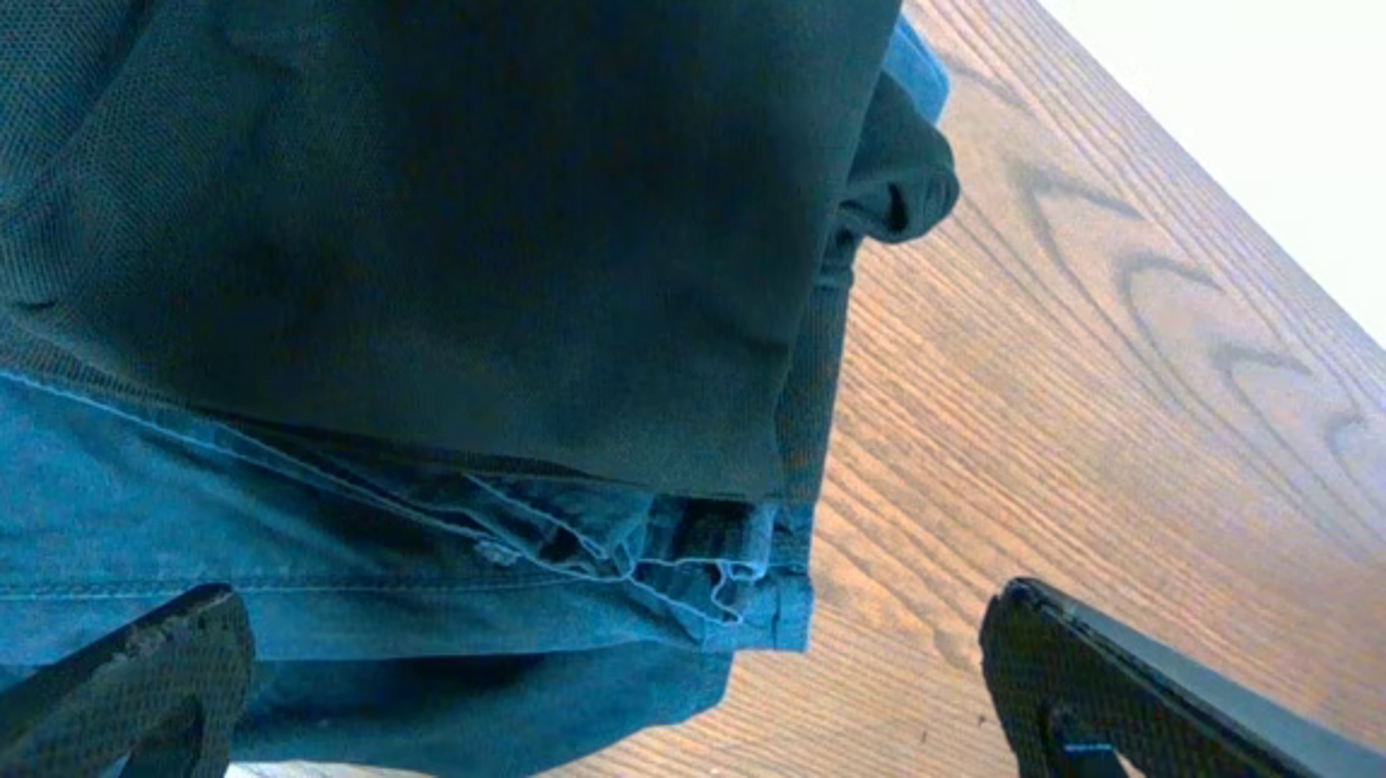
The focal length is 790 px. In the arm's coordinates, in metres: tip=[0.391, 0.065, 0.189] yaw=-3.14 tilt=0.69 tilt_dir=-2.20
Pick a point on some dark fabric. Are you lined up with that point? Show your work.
Dark fabric: pixel (398, 184)
Spot straight below the gripper: (423, 514)
Gap right in the image ≈ -0.015 m
Gap up in the image ≈ 0.071 m
Image right, in the arm's axes = (cos(yaw), sin(yaw)) = (cos(-3.14), sin(-3.14)) = (-1.000, -0.002)
Image up, in the arm's axes = (-sin(yaw), cos(yaw)) = (0.002, -1.000)
Move = gap right × image right + gap up × image up = -0.015 × (-1.000, -0.002) + 0.071 × (0.002, -1.000) = (0.015, -0.071) m
Goal = tip + move = (0.391, 0.065) + (0.015, -0.071) = (0.406, -0.006) m
Distance to move = √(0.015² + (-0.071)²) = 0.073 m
Lined up (within 0.02 m)? 0.073 ≥ 0.02, so no
